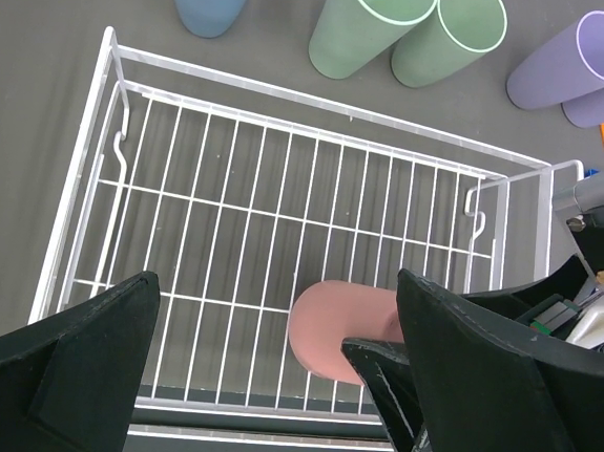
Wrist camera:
Operator: For lining up with the green cup at (369, 12), which lateral direction is correct for the gripper?
Robot: Right
Operator: Answer right or left: which side of the gripper is the light blue cup at (208, 1) on in the image?
Robot: Left
